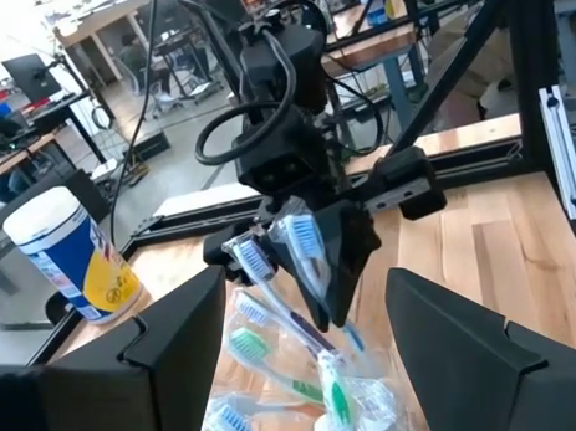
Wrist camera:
(1) i need the depth for the surface at (152, 163)
Roughly is fine.
Solution: The surface at (152, 163) sits about 4.41 m away.
(2) Determine whether the surface at (432, 411) is positioned farther from the camera than the surface at (370, 276).
Solution: No.
(3) how far apart the surface at (432, 411) and the surface at (5, 18)
Roughly is fine.
Solution: Best guess: 5.44 m.
(4) Distance of the surface at (330, 296) from the lens? Roughly is fine.
Solution: The depth is 0.26 m.
(5) Compare the depth of the surface at (92, 312) and the surface at (5, 18); which is closer to the camera?
Solution: The surface at (92, 312) is the nearer one.
(6) what is distance of the surface at (520, 205) to the camera
Roughly is fine.
Solution: Roughly 0.50 m from the viewpoint.
(7) Say how far the surface at (330, 296) is from the surface at (520, 205). Roughly is fine.
Solution: Close to 0.36 m.
